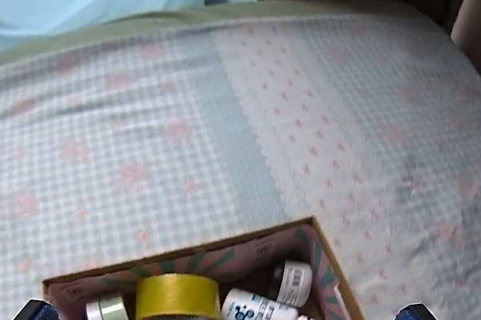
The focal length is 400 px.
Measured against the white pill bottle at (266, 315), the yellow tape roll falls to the left in the image.
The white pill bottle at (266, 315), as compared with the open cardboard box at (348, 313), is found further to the left in the image.
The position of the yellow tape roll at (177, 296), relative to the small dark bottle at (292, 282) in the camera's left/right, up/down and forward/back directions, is 130 millimetres to the left, 5 millimetres down and 46 millimetres back.
